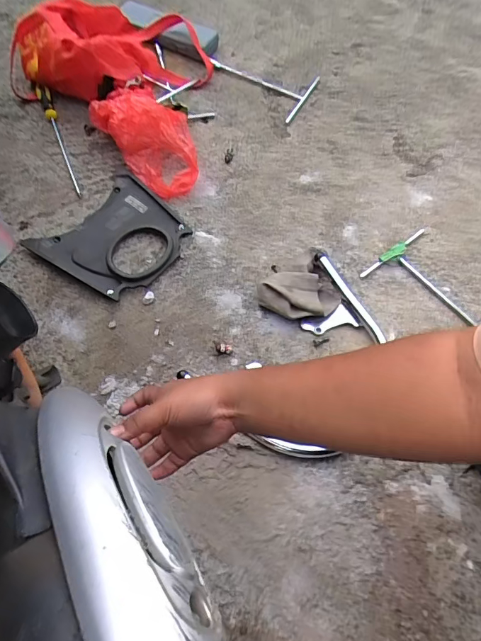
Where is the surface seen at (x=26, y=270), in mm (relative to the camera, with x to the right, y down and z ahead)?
(-420, -97, 841)

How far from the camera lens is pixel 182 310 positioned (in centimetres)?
81.4

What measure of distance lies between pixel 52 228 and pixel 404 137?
0.820 meters

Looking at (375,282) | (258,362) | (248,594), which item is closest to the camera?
(248,594)

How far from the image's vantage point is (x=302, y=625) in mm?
597

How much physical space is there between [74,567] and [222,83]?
1.059 metres

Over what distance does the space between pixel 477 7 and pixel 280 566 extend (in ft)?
5.156

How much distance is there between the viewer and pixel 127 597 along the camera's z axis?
277 millimetres

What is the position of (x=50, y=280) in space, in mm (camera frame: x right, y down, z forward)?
(-367, -76, 827)

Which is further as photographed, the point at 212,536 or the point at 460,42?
the point at 460,42

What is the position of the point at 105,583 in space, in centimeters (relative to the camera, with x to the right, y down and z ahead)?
(-9.1, 17.7, 28.2)

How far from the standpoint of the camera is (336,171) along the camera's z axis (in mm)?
966

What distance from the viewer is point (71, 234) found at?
871mm

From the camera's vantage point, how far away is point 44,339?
0.781 metres

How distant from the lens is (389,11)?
1.241 metres

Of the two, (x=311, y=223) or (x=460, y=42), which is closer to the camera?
(x=311, y=223)

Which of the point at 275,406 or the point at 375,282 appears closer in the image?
the point at 275,406

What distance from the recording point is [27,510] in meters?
0.350

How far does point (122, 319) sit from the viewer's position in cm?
80.0

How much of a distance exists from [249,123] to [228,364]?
0.581 metres

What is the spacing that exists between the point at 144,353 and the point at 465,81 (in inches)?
41.62

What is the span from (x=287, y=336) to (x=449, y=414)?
1.533 ft

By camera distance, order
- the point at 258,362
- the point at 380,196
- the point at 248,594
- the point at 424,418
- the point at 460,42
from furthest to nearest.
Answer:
the point at 460,42 → the point at 380,196 → the point at 258,362 → the point at 248,594 → the point at 424,418
